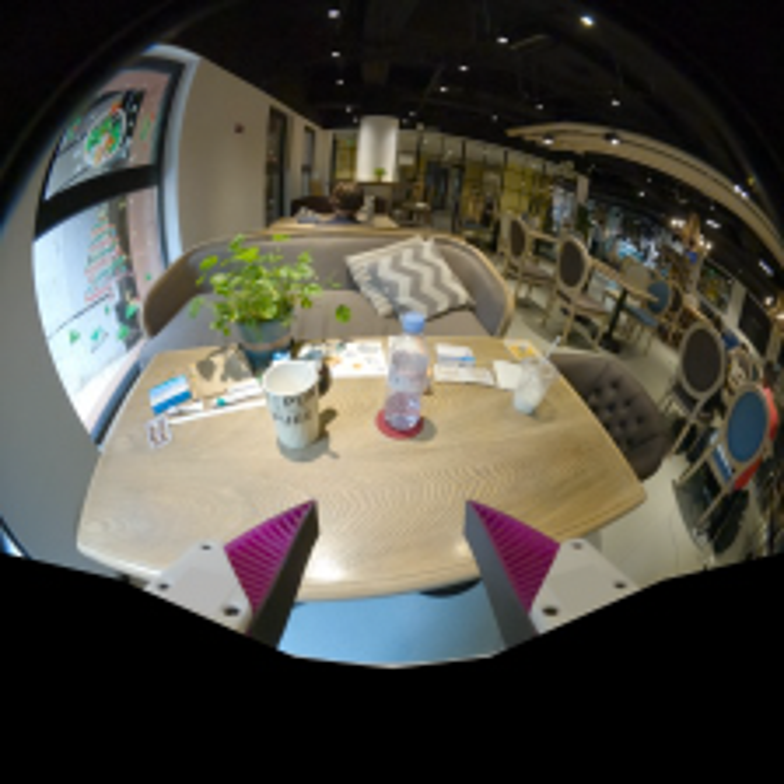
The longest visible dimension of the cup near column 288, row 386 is 14.2 cm.
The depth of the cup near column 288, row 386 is 47.0 cm.
